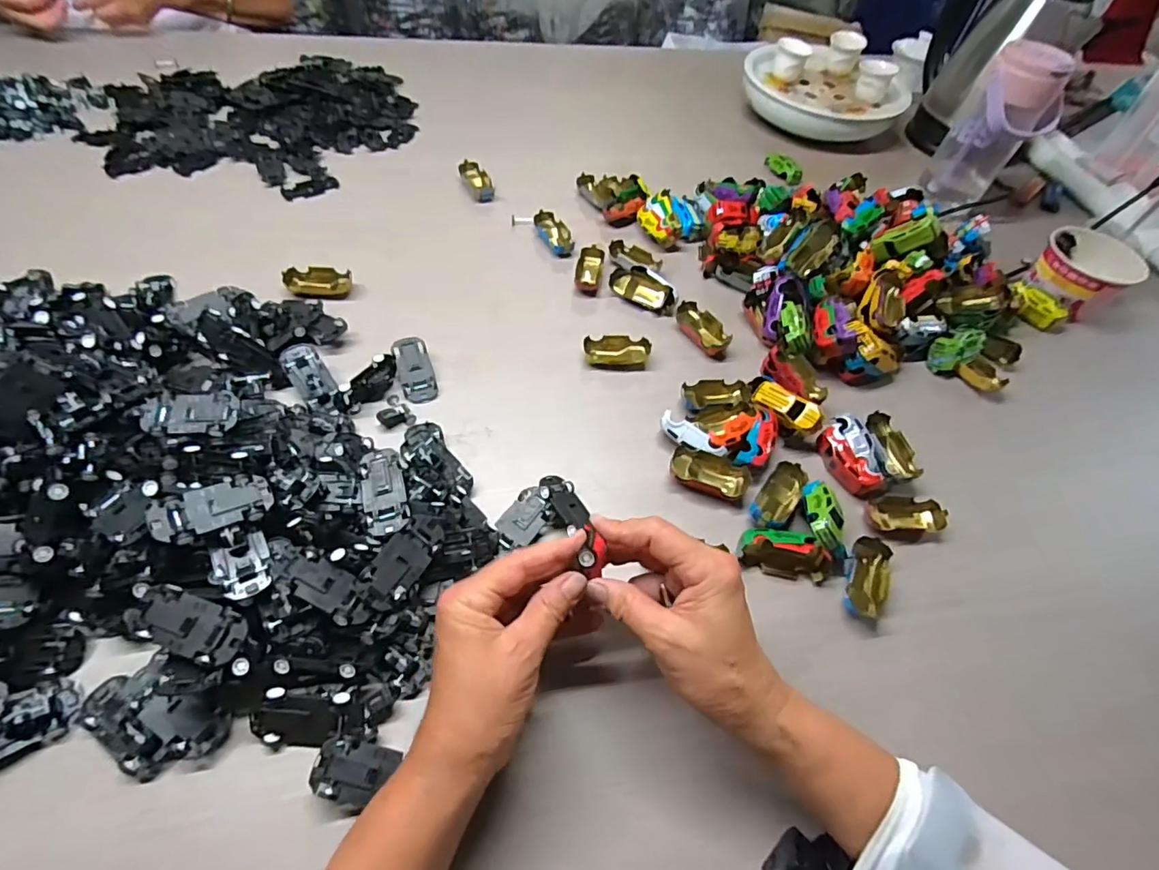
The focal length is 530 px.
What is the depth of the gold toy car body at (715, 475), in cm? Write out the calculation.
Endpoints: (670, 460), (749, 487)
Physical size ≈ 6.9 cm
Size in the image = sqrt((749 - 670)^2 + (487 - 460)^2) = 83 px
Depth = focal length * physical size / size in the image = 530 * 6.9 / 83 = 44.1 cm
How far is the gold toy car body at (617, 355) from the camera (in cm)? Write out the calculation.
Endpoints: (583, 350), (651, 350)
Physical size ≈ 6.6 cm
Size in the image = 651 - 583 = 68 px
Depth = focal length * physical size / size in the image = 530 * 6.6 / 68 = 51.4 cm
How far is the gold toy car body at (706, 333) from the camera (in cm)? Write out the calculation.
Endpoints: (677, 305), (726, 351)
Physical size ≈ 6.9 cm
Size in the image = sqrt((726 - 677)^2 + (351 - 305)^2) = 67 px
Depth = focal length * physical size / size in the image = 530 * 6.9 / 67 = 54.6 cm
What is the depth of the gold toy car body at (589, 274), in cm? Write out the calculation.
Endpoints: (593, 245), (585, 295)
Physical size ≈ 5.6 cm
Size in the image = sqrt((593 - 585)^2 + (295 - 245)^2) = 51 px
Depth = focal length * physical size / size in the image = 530 * 5.6 / 51 = 58.2 cm
